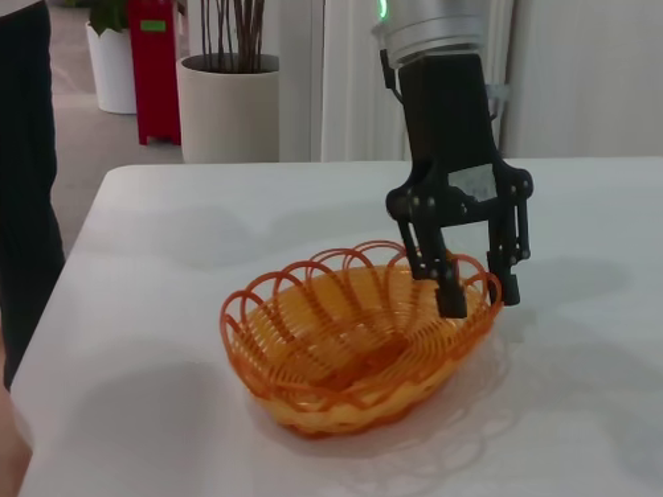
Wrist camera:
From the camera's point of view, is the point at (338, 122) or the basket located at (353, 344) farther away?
the point at (338, 122)
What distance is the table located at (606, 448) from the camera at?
39.8 centimeters
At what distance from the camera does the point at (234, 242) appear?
62.7 centimeters
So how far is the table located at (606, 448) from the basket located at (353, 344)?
15.2 centimeters
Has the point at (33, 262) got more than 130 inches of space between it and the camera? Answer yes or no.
no
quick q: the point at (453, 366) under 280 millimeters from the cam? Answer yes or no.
no
